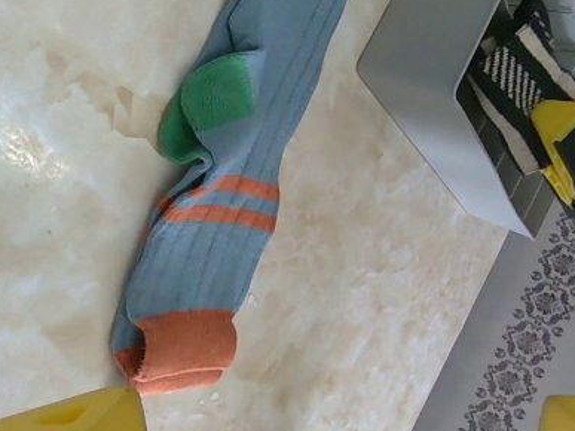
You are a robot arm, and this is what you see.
**Question:** distance camera the spot at (468, 286)
In cm, please. Tell me briefly.
**Answer:** 72.2 centimeters from the camera.

**Question:** Please tell me whether the spot at (537, 416) or the spot at (407, 89) is farther from the camera. Answer in a sentence.
**Answer:** The spot at (537, 416) lies farther out.

**Question:** What distance is there between the spot at (153, 39) and the spot at (511, 106) in cm? Answer in a sentence.
**Answer:** I get 22.8 centimeters.

**Question:** the spot at (418, 168) or the spot at (153, 39) nearer to camera
Answer in a sentence.
**Answer:** That's the spot at (153, 39).

**Question:** Estimate the distance from the camera to the spot at (511, 106). In cm, please. Tell me briefly.
**Answer:** 37.0 centimeters from the camera.

**Question:** Please estimate how far the spot at (407, 89) lies from the spot at (284, 37). In cm, please. Answer in a sentence.
**Answer:** I'd say 9.7 centimeters.

**Question:** Say the depth of the spot at (284, 37). In cm, please. Tell me briefly.
**Answer:** Approximately 33.0 centimeters.

**Question:** dist the spot at (537, 416) to the spot at (468, 286) in cm? Tell me briefly.
**Answer:** 19.6 centimeters

